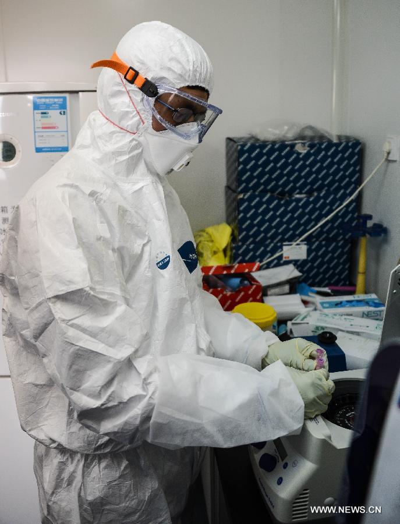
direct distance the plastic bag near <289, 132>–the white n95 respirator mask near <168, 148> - 71.8 centimeters
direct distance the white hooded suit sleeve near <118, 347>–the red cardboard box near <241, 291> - 64.5 centimeters
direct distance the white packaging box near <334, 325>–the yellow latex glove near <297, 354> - 31.8 centimeters
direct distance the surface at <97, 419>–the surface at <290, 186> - 95.7 centimeters
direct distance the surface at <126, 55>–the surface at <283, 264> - 85.2 centimeters
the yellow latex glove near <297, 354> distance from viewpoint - 136.8 centimeters
